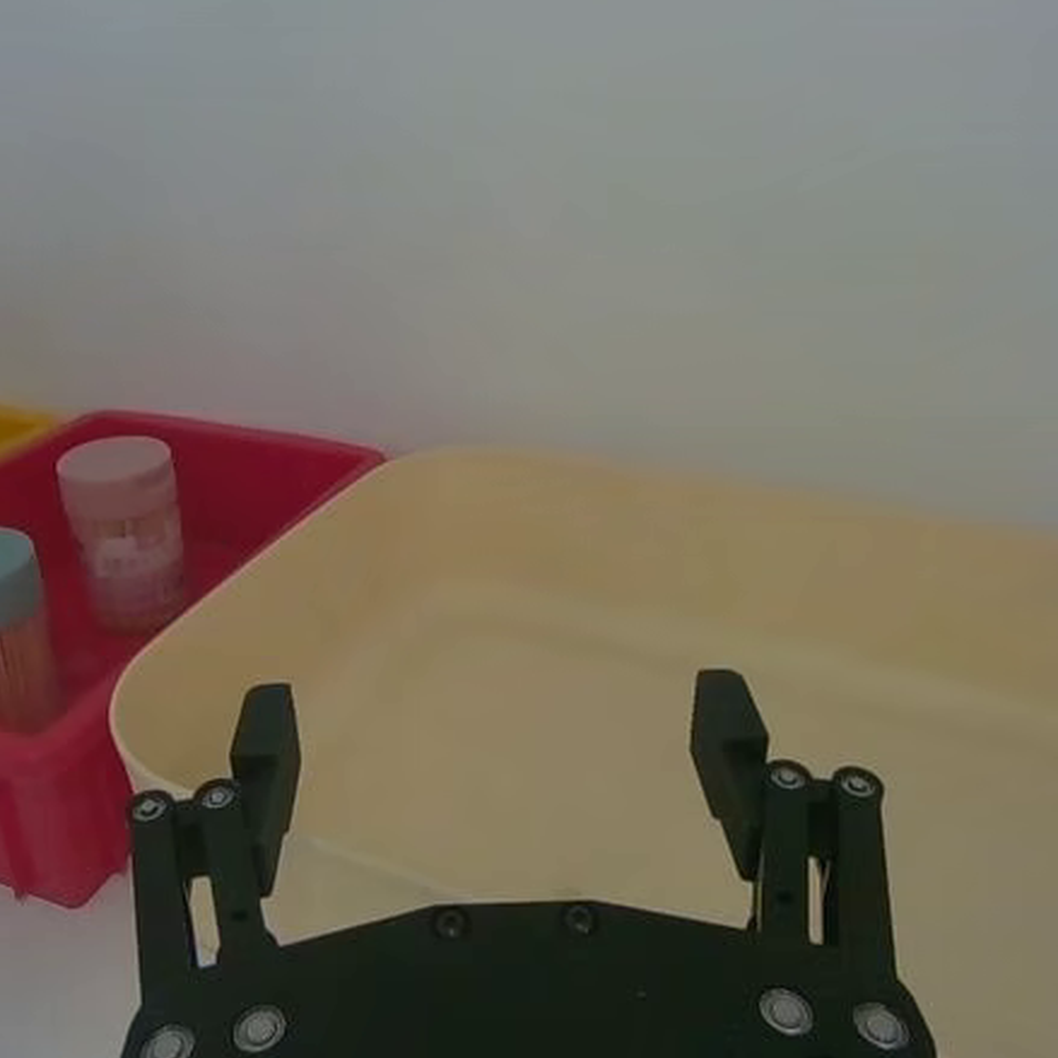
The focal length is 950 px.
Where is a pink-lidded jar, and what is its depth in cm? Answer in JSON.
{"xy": [119, 478], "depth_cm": 40.9}
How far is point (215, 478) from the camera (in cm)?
49.9
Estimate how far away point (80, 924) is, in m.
0.30
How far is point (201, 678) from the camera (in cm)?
32.1
